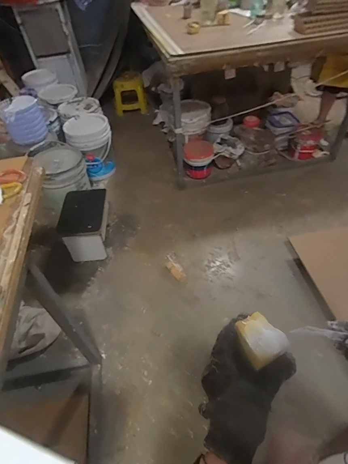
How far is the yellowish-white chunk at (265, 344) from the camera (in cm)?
31.9
